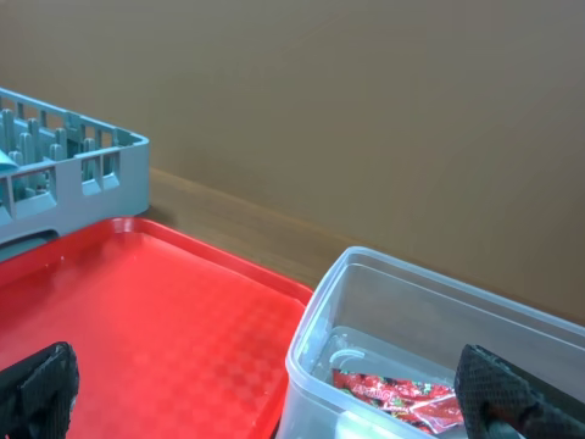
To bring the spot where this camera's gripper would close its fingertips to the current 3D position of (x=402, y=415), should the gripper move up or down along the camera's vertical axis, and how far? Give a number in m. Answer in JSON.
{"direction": "down", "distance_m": 0.119}

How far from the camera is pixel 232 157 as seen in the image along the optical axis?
655 millimetres

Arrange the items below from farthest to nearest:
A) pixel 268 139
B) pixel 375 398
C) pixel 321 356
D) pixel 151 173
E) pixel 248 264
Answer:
pixel 151 173 > pixel 268 139 > pixel 248 264 > pixel 321 356 > pixel 375 398

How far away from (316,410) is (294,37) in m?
0.500

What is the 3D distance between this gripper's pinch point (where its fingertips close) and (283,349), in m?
0.289

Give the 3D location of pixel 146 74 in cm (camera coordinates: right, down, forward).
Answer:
(-25.1, -24.9, 66.2)

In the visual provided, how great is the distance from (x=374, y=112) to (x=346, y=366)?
34.6cm

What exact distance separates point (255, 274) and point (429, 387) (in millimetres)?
212

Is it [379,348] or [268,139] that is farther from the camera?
[268,139]

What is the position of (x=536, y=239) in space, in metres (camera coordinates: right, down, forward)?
(0.319, 0.026, 0.536)

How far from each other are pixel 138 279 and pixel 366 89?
38.4 cm

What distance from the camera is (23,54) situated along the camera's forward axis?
745mm

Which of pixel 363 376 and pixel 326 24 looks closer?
pixel 363 376

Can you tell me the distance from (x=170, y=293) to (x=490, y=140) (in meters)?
0.432

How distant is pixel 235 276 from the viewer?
45.7 cm

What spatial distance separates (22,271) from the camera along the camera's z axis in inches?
14.58

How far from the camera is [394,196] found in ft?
1.913

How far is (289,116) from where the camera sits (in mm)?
599

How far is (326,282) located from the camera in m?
0.303

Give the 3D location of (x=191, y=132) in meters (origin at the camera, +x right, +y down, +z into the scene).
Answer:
(-0.173, -0.149, 0.666)

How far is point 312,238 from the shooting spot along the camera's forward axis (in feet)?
1.970

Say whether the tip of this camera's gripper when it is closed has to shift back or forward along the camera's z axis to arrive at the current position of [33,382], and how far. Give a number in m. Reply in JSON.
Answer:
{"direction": "back", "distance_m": 0.020}

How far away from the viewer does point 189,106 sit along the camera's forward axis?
0.653 m

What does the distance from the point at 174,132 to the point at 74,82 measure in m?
0.238

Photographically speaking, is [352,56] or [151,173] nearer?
[352,56]

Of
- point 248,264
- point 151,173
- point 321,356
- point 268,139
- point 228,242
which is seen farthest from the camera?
point 151,173

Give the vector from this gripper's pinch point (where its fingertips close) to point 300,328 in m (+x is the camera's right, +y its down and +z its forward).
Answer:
(0.011, 0.034, 0.155)
